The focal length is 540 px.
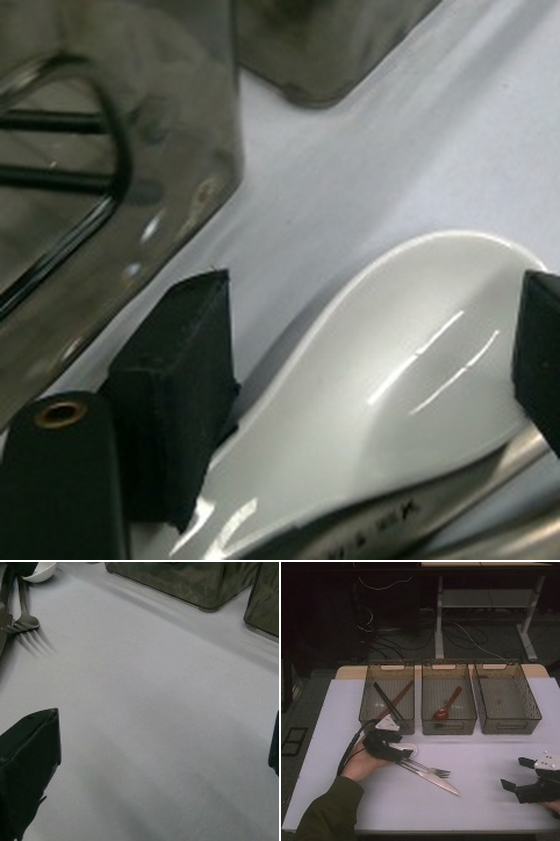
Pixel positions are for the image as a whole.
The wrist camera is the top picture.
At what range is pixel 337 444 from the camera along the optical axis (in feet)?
0.299

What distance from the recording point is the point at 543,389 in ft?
0.268

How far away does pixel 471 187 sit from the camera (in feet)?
0.444

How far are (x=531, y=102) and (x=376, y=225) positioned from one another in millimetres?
64

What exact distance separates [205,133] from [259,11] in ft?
0.139

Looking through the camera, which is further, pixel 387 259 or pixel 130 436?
pixel 387 259

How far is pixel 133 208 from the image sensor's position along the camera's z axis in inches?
3.93

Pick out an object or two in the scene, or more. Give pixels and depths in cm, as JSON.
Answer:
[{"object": "white ceramic spoon", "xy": [399, 362], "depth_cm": 9.8}]

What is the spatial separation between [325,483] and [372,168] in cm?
8.1

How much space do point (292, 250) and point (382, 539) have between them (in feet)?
0.209

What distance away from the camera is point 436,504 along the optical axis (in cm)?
9.9

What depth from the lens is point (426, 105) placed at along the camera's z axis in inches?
5.80

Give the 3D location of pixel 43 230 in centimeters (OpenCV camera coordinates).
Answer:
(-5.2, -1.1, 12.6)

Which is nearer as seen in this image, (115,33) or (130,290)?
(115,33)

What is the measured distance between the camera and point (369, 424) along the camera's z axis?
93 mm

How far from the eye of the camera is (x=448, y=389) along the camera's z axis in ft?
0.315

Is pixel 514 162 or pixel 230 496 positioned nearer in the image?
pixel 230 496

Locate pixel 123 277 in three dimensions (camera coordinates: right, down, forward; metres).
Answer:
(-0.031, -0.001, 0.112)
